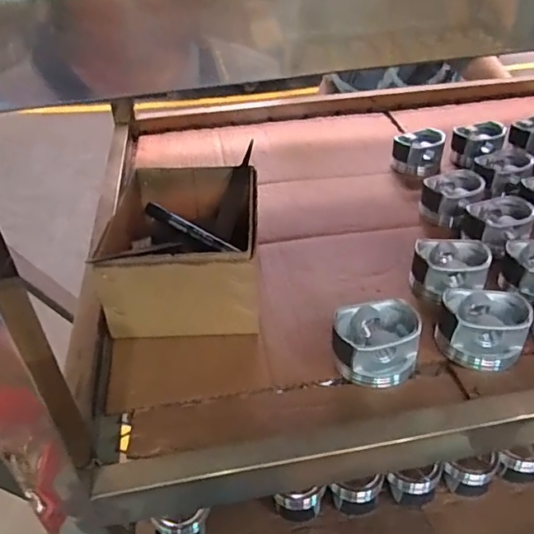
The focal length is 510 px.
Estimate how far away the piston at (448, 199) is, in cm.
67.7
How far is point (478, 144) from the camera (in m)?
0.776
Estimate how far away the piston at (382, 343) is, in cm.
46.4
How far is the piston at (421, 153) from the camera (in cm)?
79.8
